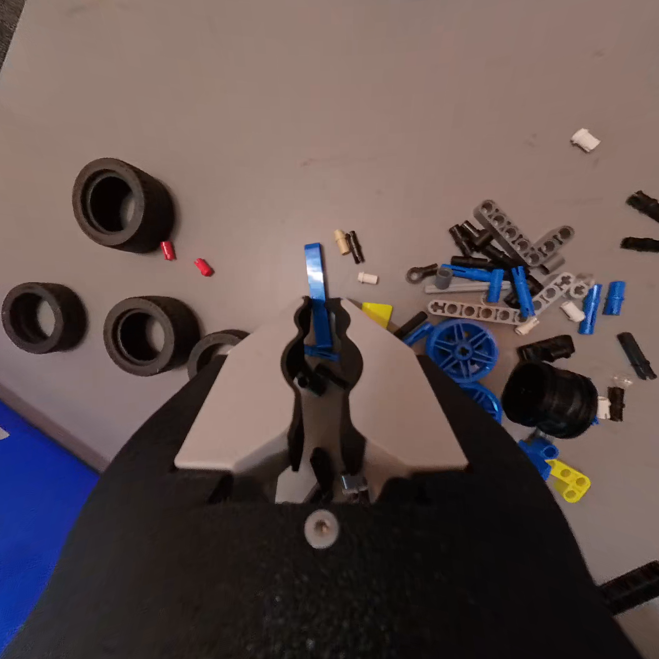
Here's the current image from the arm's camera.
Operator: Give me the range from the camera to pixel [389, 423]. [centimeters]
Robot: Approximately 7.4 centimeters.
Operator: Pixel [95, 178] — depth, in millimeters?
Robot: Roughly 143 millimeters.
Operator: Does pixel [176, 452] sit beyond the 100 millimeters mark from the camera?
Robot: no
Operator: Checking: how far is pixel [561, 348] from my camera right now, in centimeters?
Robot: Looks like 13.3 centimeters.
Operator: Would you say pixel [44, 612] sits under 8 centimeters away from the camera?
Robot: yes
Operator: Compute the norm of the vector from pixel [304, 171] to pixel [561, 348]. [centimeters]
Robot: About 15.1 centimeters.
